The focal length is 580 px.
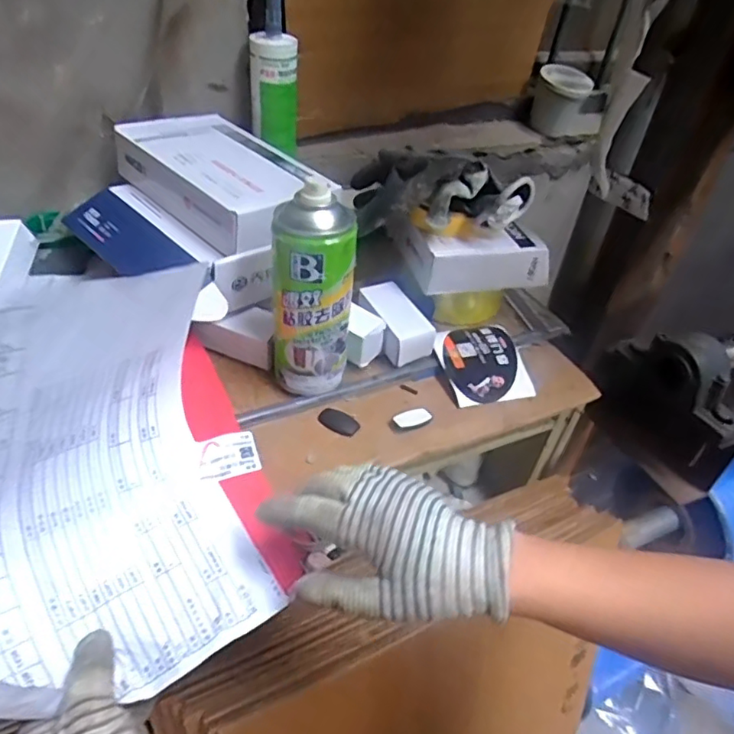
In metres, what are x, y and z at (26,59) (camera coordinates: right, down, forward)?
(-0.318, -0.287, 0.541)

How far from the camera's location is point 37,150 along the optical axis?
1.949 feet

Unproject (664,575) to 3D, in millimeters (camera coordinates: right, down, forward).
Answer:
(181, 127, 353)

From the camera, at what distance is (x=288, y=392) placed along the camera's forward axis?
525 millimetres

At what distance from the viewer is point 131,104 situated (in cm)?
58.7

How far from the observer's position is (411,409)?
0.530 meters

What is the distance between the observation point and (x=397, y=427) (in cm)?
50.7

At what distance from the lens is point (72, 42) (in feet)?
1.766

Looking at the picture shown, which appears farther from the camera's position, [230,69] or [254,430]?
[230,69]

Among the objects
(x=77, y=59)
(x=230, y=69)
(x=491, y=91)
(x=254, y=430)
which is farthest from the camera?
(x=491, y=91)

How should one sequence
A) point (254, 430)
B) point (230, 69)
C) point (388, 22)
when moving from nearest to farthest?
1. point (254, 430)
2. point (230, 69)
3. point (388, 22)

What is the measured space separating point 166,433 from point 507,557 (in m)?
0.263

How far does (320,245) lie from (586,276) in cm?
36.0

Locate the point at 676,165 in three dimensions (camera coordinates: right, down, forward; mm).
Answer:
(294, -191, 550)

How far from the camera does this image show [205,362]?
509 mm

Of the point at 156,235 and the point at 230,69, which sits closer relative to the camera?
the point at 156,235

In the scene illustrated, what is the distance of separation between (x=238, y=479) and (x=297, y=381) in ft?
0.355

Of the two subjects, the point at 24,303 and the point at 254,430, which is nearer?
the point at 24,303

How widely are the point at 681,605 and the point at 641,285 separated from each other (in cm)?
40.1

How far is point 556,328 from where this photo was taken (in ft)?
2.090

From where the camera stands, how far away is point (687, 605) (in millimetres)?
342

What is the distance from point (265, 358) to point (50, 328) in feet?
0.770

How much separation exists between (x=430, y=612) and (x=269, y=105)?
1.728 feet
